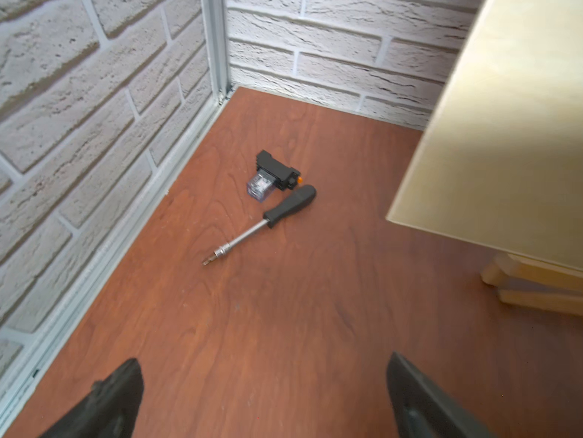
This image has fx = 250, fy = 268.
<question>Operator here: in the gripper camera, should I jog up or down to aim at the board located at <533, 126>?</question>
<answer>Up.</answer>
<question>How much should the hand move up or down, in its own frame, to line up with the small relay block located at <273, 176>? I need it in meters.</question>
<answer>Down 0.028 m.</answer>
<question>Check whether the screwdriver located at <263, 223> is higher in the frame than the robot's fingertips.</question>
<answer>Yes.</answer>
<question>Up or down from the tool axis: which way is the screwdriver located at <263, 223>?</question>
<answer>Down.</answer>
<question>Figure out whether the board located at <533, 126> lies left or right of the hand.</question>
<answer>Right.</answer>
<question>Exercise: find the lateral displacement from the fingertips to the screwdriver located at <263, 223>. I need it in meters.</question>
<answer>Left 0.005 m.</answer>
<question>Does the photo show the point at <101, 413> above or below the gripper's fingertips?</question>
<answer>Below.</answer>
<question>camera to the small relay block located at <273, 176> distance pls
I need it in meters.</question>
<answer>0.376 m.</answer>
